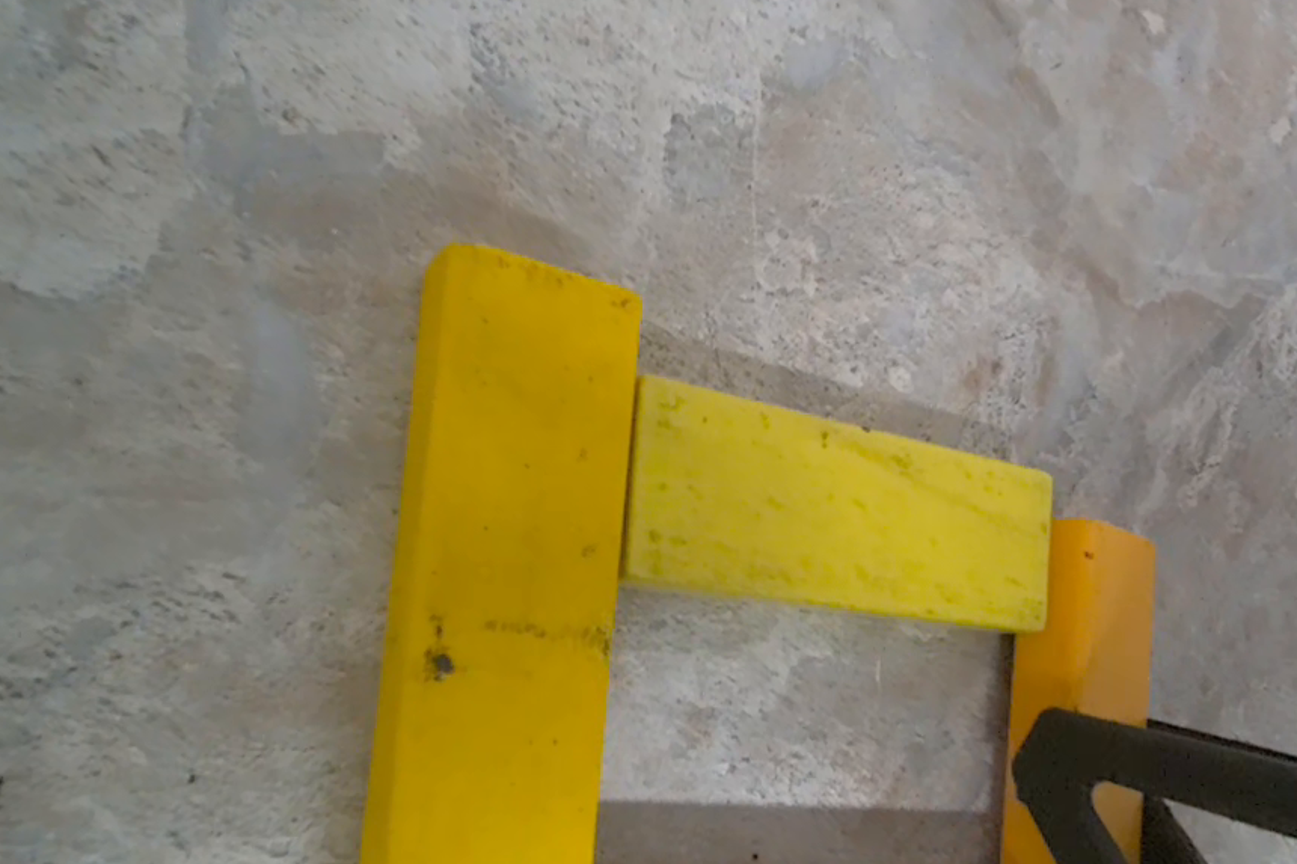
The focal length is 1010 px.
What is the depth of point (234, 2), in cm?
13.2
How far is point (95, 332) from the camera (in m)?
0.123
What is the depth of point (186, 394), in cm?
12.8
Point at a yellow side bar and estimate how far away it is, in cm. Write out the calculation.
Position in the image: (798, 508)
Endpoints: (827, 604), (852, 427)
Apparent size = sqrt((852 - 827)**2 + (604 - 427)**2) = 179 px
Actual size ~ 2.7 cm
Depth = focal length * actual size / apparent size = 1010 * 2.7 / 179 = 15.2 cm
